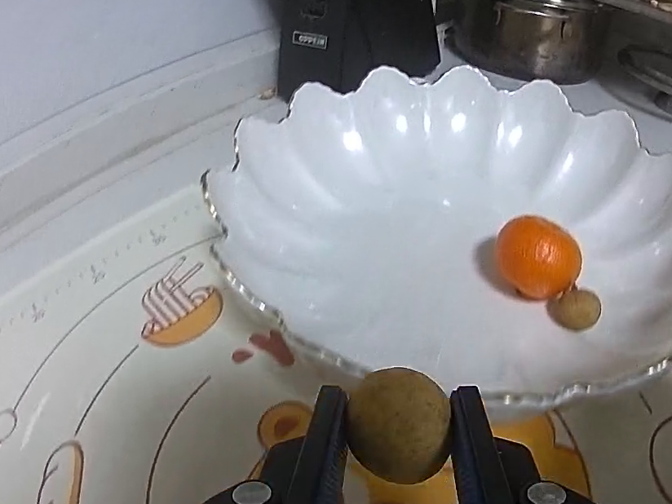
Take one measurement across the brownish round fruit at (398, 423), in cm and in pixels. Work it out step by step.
Actual size: about 2.7 cm
Opposite edges: (398, 368), (398, 484)
Size in pixels = 484 - 368 = 116 px
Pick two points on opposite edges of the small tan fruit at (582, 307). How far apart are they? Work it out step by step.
Actual size: about 2.6 cm
Opposite edges: (555, 322), (599, 298)
Size in pixels = sqrt((599 - 555)^2 + (322 - 298)^2) = 50 px
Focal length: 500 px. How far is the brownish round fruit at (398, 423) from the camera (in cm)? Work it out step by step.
Distance = focal length * actual size / size in pixels = 500 * 2.7 / 116 = 11.6 cm
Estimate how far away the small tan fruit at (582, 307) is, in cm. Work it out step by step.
Distance = focal length * actual size / size in pixels = 500 * 2.6 / 50 = 26.0 cm
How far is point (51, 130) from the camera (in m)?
0.328
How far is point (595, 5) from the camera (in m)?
0.468
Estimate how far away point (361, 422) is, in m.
0.109
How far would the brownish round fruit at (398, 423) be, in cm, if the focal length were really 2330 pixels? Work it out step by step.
Distance = focal length * actual size / size in pixels = 2330 * 2.7 / 116 = 54.2 cm
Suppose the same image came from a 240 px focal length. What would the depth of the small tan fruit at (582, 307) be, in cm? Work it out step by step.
Distance = focal length * actual size / size in pixels = 240 * 2.6 / 50 = 12.5 cm
